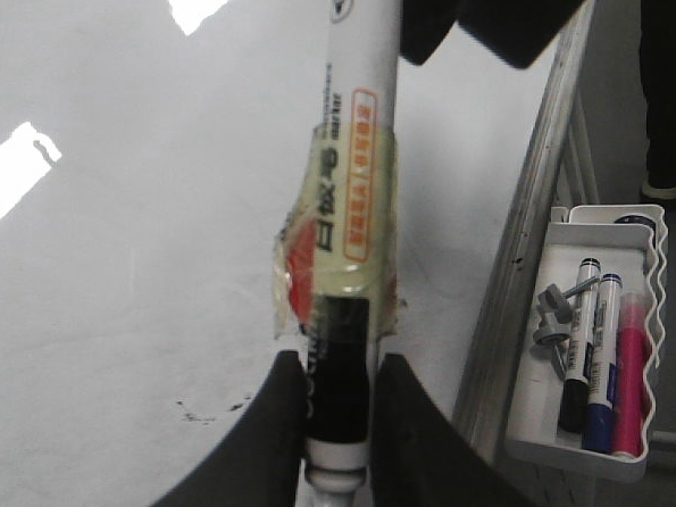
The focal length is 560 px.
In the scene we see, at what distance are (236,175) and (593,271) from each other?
0.329 m

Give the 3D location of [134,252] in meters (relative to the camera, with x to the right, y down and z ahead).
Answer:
(-0.071, 0.000, 0.197)

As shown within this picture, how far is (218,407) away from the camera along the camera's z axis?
0.602 ft

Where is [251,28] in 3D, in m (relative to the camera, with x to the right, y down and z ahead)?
(-0.043, -0.113, 0.280)

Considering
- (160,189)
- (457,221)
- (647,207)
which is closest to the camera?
(160,189)

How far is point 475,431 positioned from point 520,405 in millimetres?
200

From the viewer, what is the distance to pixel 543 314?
41.8 cm

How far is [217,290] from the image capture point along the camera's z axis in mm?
203

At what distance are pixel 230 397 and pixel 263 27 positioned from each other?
18.9 cm

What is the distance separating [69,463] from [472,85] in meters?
0.279

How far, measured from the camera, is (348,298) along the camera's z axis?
10.4 centimetres

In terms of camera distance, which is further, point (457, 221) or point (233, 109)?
point (457, 221)

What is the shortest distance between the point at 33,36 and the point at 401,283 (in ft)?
0.590

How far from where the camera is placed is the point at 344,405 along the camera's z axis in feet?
0.326

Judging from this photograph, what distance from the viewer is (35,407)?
0.164 meters

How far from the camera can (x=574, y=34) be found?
1.336 feet

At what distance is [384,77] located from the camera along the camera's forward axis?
9.8cm

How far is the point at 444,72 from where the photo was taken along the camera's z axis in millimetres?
327

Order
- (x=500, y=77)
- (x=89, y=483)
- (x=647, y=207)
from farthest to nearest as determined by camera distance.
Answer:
(x=647, y=207) → (x=500, y=77) → (x=89, y=483)

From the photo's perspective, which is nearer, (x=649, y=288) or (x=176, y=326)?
(x=176, y=326)

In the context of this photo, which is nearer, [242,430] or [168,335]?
[242,430]

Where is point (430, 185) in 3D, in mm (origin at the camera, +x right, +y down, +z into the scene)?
(45, -33, 273)

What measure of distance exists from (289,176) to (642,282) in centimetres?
32.1
